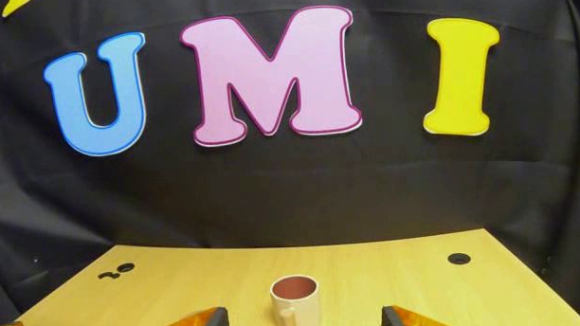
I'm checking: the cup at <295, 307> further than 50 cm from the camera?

Nope

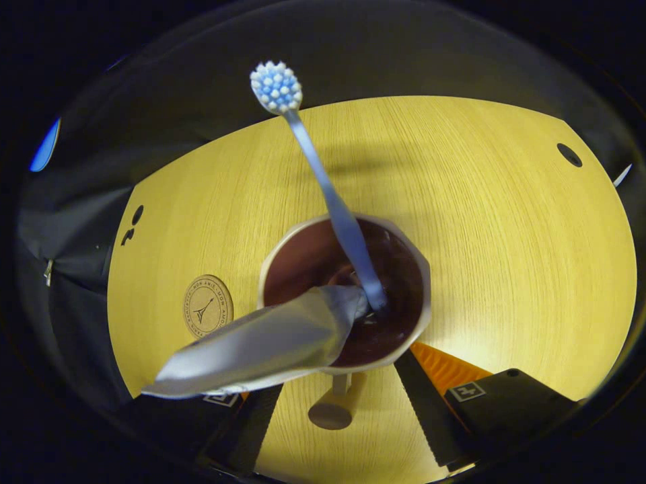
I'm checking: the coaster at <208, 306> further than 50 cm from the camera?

Nope

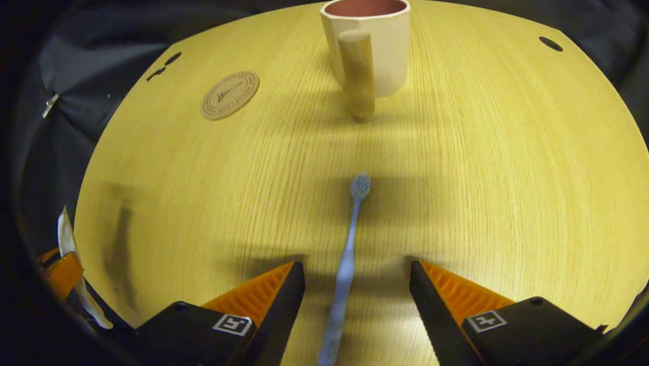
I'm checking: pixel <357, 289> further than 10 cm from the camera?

Yep

